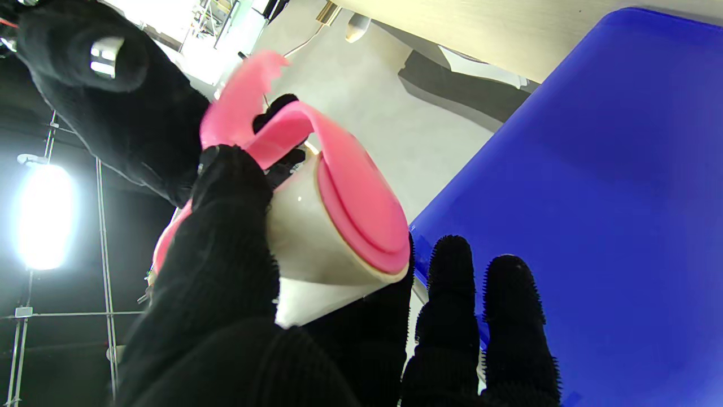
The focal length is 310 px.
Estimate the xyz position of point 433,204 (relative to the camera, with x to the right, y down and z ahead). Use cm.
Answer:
(7.1, -0.6, 27.3)

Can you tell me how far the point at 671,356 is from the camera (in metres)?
0.17

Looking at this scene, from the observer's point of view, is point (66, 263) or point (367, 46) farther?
point (66, 263)

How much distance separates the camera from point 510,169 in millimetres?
238

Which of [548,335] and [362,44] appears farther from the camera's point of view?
[362,44]

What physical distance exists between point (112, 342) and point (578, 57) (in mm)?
3047

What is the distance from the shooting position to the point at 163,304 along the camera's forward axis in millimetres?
61

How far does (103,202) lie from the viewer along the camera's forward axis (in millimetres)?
3212

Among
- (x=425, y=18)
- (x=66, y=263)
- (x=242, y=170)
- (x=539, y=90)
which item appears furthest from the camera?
(x=66, y=263)

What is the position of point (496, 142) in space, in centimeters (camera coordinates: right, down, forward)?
(11.6, -5.6, 25.0)

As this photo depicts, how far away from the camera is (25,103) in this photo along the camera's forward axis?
134.00 inches

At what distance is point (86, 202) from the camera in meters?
3.05

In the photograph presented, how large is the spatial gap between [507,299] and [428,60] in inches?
27.96

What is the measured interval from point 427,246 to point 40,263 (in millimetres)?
3184

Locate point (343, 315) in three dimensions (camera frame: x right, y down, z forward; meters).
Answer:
(-0.004, 0.041, 0.124)

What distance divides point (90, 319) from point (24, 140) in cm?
219.9

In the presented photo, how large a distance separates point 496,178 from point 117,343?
295.9cm

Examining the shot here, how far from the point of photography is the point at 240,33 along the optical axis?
16.188 feet

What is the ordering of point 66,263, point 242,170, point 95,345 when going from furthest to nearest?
point 66,263 → point 95,345 → point 242,170

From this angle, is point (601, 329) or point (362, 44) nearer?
point (601, 329)

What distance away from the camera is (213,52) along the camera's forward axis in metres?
5.04

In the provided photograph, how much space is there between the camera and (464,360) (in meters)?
0.11

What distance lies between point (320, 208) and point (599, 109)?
0.23m
